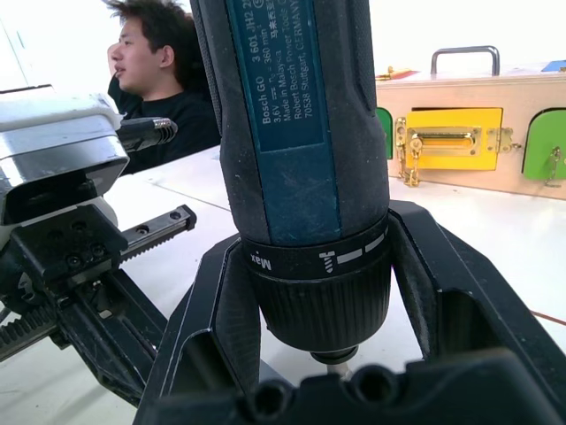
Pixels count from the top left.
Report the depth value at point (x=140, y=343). 11.7 centimetres
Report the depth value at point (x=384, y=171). 7.5 centimetres
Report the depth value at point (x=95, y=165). 10.4 centimetres
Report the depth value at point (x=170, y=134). 14.9 centimetres
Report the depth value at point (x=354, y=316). 8.2 centimetres
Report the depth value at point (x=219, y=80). 6.7 centimetres
